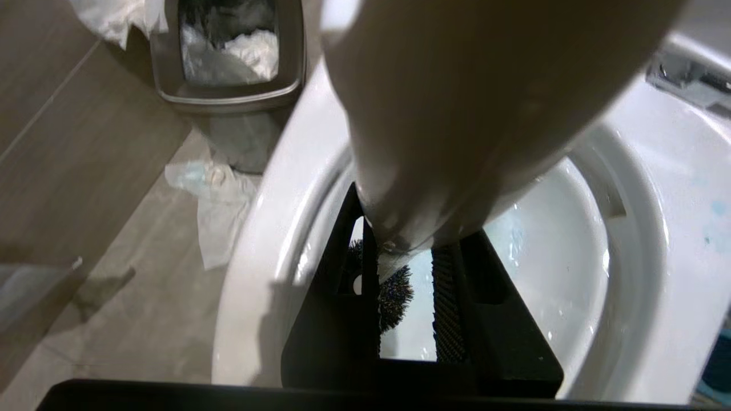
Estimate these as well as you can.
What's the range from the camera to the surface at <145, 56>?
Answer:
~20.6 in
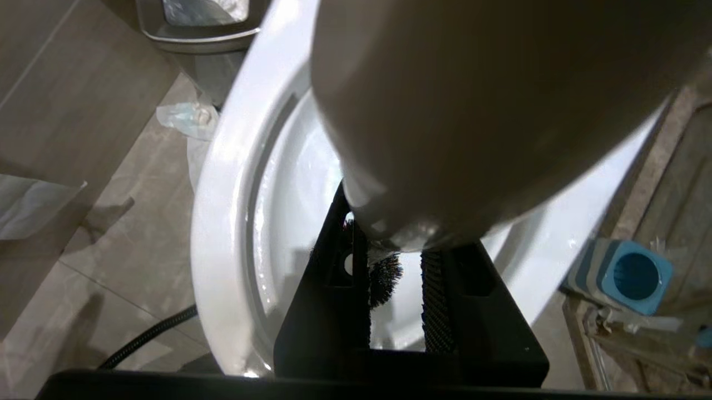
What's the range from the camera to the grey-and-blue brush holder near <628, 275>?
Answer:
~23.9 in
